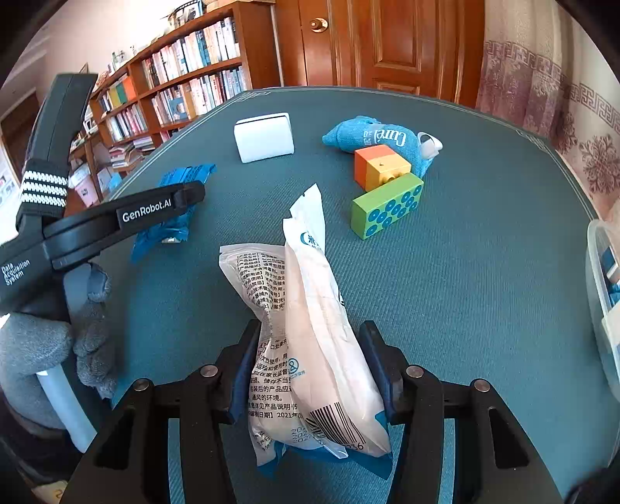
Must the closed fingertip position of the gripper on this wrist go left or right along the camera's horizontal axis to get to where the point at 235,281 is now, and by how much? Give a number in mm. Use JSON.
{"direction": "left", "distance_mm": 42}

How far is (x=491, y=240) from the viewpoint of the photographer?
0.151 meters

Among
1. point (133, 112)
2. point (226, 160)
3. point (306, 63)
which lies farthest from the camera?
point (133, 112)

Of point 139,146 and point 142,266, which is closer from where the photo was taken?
point 142,266

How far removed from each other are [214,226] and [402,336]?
6.53 inches

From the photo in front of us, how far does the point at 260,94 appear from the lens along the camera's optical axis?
1.474ft

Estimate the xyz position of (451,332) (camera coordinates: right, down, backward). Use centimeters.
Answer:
(8.2, 4.1, -11.8)

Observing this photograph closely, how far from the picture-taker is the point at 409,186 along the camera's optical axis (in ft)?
0.501

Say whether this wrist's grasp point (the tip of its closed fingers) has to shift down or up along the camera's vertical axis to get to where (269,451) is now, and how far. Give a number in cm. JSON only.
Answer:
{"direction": "down", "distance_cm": 3.9}

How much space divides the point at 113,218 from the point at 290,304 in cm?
9.1

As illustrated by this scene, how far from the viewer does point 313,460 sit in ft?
0.284

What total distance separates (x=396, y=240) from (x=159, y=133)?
1540mm

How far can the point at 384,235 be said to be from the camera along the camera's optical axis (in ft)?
0.542

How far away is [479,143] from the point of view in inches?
9.74

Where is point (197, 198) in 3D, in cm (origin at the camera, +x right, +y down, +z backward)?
(-9.2, -5.2, -17.3)

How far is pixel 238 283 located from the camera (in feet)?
0.402

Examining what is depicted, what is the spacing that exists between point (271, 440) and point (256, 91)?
0.645 meters

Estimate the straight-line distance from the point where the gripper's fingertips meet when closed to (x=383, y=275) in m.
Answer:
0.056

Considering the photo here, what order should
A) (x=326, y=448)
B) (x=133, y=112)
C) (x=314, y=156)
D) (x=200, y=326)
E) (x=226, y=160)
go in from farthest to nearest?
1. (x=133, y=112)
2. (x=226, y=160)
3. (x=314, y=156)
4. (x=200, y=326)
5. (x=326, y=448)

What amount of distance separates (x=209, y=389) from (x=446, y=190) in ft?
0.756

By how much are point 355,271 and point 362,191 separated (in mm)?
82

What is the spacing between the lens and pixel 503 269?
13.5 centimetres

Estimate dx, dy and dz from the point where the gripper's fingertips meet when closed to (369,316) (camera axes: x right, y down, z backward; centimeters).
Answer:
(3.2, -0.6, -0.2)

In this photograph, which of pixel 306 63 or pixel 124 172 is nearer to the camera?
pixel 306 63

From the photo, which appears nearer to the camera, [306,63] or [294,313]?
[294,313]

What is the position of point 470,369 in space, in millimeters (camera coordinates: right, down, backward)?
(90, 60, -102)

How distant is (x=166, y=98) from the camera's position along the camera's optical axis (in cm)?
89.5
